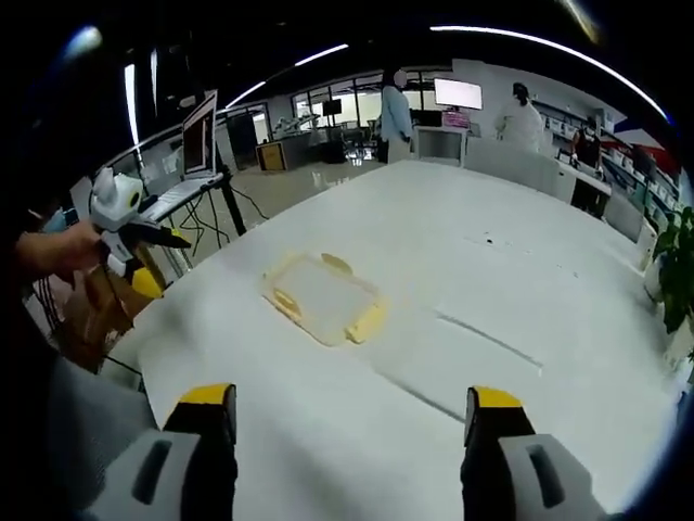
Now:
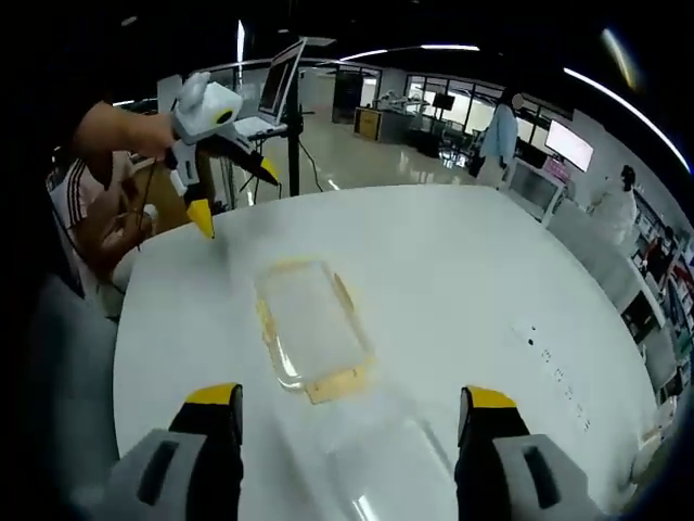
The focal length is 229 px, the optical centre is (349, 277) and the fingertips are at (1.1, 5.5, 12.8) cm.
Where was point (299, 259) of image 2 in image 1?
[292, 258]
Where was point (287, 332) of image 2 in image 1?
[312, 305]
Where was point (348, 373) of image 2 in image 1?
[372, 307]
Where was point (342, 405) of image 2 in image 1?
[380, 332]
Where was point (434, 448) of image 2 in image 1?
[464, 327]
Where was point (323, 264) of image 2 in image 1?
[308, 257]
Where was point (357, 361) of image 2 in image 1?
[373, 299]
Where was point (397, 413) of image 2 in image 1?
[421, 318]
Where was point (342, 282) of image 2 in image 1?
[333, 257]
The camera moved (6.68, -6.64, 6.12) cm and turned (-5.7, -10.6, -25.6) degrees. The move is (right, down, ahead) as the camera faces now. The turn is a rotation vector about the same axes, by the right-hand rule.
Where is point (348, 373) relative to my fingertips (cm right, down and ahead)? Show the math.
Same point in image 1: (372, 307)
Lens distortion: small
With the camera's turn undone = (372, 307) rotated by (5.7, 10.6, 25.6) degrees = (403, 302)
Parallax in y = 302 - 373 = -71 px
Pixels from centre = 302 - 277 = 25 px
Depth = (focal length * move down - pixels from centre * move ahead) / parallax = (229 * (-6.64) - 25 * 6.12) / (-71) = (-1520.56 - 153) / (-71) = -1673.56 / (-71) = 23.6 cm
Right of the camera: about 0.0 cm
Down from the camera: about 10.4 cm
From the fingertips = (right, down, depth) - fingertips = (0.0, 10.4, 23.6) - (1.1, 5.5, 12.8) = (-1.1, 4.9, 10.8) cm
Is that point where the fingertips would close? no
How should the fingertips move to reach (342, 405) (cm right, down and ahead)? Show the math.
Same point in image 1: (380, 332)
Lens distortion: too large to triangulate
Estimated depth: about 20.3 cm
Right of the camera: about -0.7 cm
Down from the camera: about 12.7 cm
From the fingertips = (right, down, depth) - fingertips = (-0.7, 12.7, 20.3) - (1.1, 5.5, 12.8) = (-1.8, 7.2, 7.5) cm
Is that point where the fingertips would close? no
